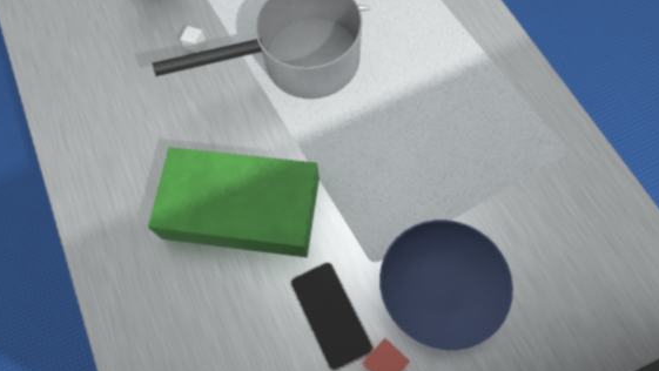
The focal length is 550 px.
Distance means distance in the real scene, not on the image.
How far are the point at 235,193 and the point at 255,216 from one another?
0.158ft

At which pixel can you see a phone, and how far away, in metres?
(331,316), 0.791 metres

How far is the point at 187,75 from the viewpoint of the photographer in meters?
0.96

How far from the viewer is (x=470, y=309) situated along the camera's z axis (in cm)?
79.1

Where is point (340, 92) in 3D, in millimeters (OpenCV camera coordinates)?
(17, -157, 933)

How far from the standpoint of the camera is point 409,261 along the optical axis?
0.81 meters

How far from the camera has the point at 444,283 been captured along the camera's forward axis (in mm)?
806

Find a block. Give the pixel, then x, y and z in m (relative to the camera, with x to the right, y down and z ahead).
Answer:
(193, 39), at (-0.237, -0.254, 0.951)

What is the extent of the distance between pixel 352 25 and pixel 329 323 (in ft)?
1.61

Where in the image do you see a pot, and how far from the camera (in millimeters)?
(297, 40), 970 millimeters

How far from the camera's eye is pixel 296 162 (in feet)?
2.69

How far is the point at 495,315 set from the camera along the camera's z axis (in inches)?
30.22

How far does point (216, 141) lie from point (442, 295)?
431 millimetres

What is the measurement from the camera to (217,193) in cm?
80.6

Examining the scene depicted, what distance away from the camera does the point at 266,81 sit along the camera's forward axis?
0.95 m

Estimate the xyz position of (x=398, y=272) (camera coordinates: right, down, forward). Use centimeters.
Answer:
(10.0, 12.7, 80.6)
